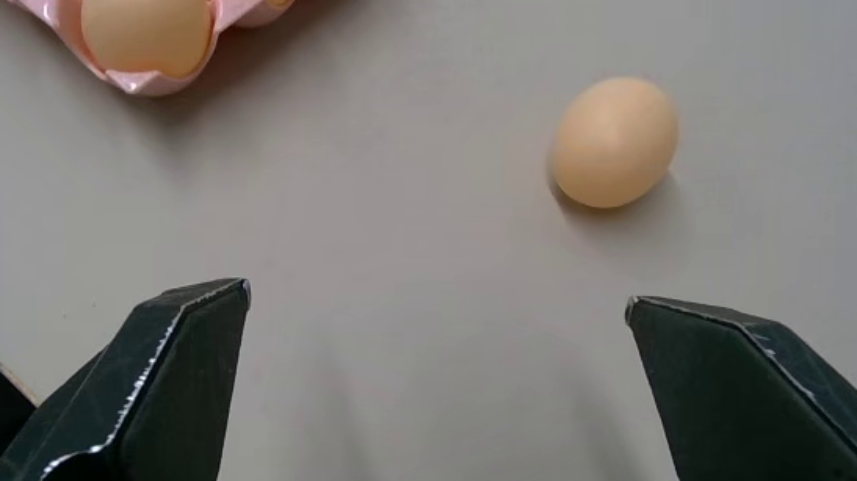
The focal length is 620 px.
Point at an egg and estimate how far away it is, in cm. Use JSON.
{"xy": [618, 135], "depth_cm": 18.9}
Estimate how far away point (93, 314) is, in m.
0.17
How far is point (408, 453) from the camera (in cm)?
16.0
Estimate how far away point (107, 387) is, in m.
0.06
